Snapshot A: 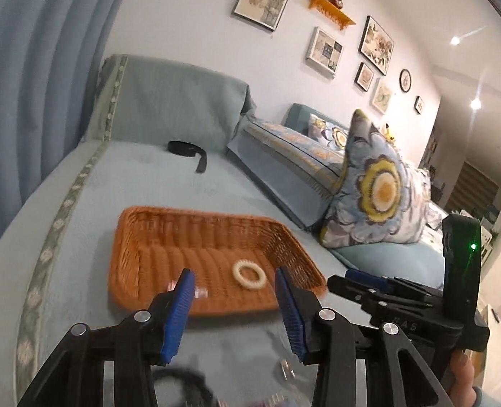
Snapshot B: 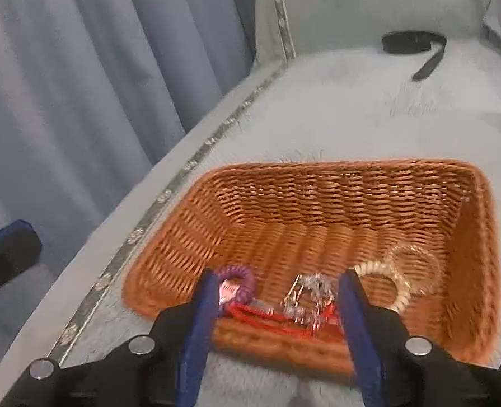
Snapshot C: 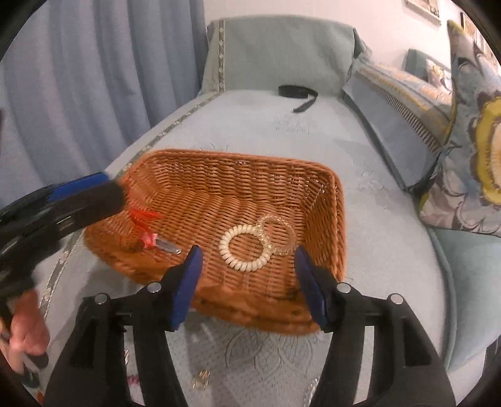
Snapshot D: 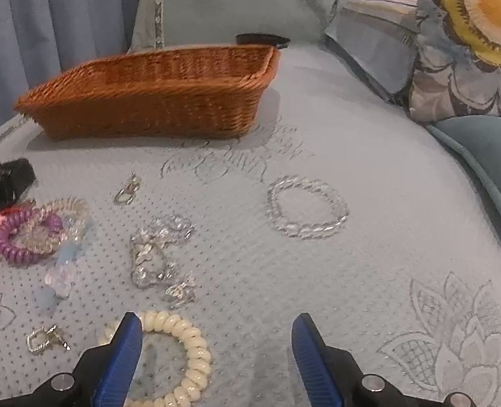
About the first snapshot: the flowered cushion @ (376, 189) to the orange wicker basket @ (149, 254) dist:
53.4 cm
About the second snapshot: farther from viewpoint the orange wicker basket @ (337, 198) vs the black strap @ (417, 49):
The black strap
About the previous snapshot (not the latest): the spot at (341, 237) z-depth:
15.5 cm
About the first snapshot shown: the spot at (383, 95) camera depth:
170.8 cm
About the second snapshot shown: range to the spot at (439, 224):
27.8 cm
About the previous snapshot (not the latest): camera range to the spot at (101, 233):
19.0 cm
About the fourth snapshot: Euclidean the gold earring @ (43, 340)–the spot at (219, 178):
16.5 cm
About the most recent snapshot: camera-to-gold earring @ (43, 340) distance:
12.7 cm
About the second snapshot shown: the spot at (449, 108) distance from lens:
46.6 cm
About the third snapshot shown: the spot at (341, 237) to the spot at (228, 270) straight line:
11.7 cm
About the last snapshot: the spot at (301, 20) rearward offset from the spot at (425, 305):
86.2 cm
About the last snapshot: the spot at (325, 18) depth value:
100.5 cm
